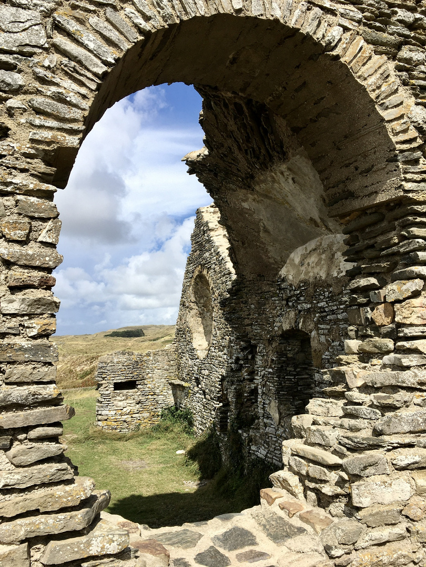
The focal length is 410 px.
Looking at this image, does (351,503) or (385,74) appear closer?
(351,503)

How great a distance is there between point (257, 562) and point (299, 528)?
0.42 meters

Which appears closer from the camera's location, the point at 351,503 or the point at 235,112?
the point at 351,503

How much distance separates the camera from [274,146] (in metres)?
5.41

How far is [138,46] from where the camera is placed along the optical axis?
2.76 meters

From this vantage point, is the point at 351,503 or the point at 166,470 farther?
the point at 166,470

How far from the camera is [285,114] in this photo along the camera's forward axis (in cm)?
410

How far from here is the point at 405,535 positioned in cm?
288

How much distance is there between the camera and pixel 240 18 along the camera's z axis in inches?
120

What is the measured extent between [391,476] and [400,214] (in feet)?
7.11

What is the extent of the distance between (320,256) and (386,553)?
458cm

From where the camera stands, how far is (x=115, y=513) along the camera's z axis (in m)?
7.02

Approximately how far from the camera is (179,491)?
851 centimetres

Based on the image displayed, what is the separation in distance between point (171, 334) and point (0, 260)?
29.5 metres

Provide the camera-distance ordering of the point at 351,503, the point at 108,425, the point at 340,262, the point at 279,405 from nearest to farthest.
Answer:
the point at 351,503
the point at 340,262
the point at 279,405
the point at 108,425

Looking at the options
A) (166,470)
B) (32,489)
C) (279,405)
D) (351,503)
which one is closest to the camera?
(32,489)

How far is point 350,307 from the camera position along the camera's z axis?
4.16 meters

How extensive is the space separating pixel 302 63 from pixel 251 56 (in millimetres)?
436

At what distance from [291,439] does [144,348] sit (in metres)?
14.4

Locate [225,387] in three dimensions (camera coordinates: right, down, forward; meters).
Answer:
(0.31, 2.49, 9.80)

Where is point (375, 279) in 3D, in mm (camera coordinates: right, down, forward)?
(1526, -37, 3871)

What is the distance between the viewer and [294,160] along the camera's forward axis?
5.40 meters

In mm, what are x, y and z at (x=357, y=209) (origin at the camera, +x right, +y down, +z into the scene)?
(1409, -719, 4004)
